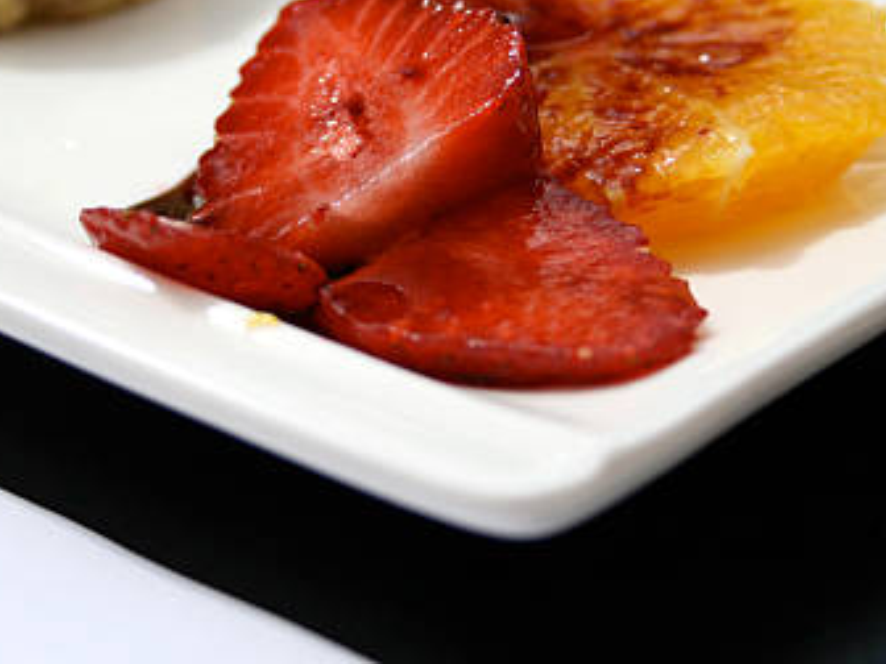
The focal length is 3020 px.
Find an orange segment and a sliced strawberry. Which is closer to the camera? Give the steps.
Orange segment: at (697, 85), depth: about 35.0 cm
Sliced strawberry: at (518, 296), depth: about 31.6 cm
Depths: 31.6 < 35.0
Closer to the camera: sliced strawberry
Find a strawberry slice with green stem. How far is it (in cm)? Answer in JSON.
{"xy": [367, 122], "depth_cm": 33.3}
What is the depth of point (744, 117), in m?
0.342
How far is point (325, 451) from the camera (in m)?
0.289
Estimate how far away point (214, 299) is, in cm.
31.7
